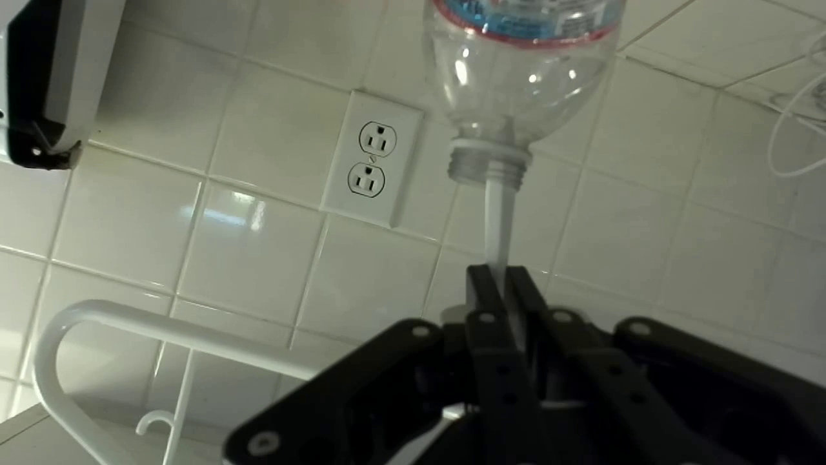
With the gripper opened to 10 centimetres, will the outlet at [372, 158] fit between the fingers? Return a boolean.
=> True
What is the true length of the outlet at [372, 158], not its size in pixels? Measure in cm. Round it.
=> About 11 centimetres.
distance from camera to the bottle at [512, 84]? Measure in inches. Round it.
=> About 6 inches.
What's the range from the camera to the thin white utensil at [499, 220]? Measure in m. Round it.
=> About 0.16 metres.
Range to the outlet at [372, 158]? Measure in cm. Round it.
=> About 43 centimetres.
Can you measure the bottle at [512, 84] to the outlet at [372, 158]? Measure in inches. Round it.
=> About 11 inches.
